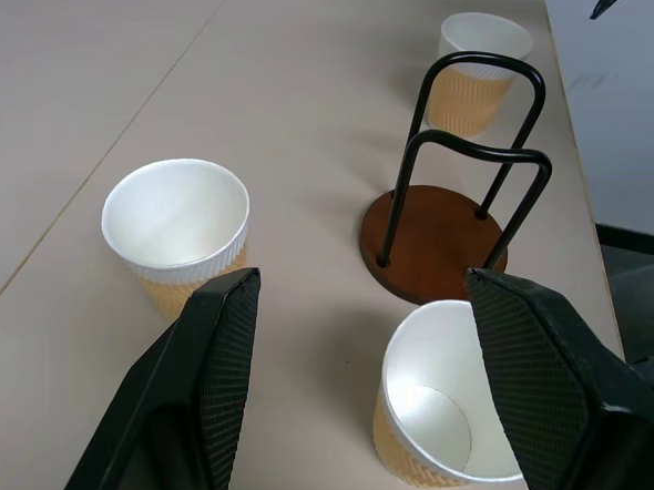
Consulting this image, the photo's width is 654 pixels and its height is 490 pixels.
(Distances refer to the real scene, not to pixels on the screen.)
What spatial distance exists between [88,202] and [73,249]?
0.04 meters

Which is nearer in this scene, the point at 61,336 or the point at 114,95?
the point at 61,336

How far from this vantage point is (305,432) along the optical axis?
9.46 inches

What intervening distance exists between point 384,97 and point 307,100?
74 millimetres

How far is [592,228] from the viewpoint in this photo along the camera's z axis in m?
0.34

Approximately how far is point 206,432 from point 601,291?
0.32 meters

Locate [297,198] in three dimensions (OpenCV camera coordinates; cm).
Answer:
(-2.2, -3.6, 34.1)

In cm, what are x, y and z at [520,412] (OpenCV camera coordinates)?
(3.5, 3.0, 7.8)

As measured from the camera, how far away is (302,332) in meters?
0.28

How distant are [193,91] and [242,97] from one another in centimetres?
4.8

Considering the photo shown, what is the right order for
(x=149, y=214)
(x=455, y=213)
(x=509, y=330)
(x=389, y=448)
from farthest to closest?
(x=455, y=213)
(x=149, y=214)
(x=389, y=448)
(x=509, y=330)

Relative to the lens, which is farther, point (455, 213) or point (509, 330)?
point (455, 213)

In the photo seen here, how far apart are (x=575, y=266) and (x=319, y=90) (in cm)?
27.3

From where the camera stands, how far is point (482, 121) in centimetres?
37.8

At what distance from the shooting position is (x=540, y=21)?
519 millimetres

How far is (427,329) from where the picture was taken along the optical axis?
0.21 metres

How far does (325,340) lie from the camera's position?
0.896 feet

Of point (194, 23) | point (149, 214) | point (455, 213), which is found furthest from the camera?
point (194, 23)

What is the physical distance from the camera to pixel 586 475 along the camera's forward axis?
6.3 centimetres

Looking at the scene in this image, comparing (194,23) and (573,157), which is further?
(194,23)

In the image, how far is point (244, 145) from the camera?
0.37 meters

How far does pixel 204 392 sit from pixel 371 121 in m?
0.37

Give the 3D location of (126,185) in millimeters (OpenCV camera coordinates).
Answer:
(-106, -32, 230)
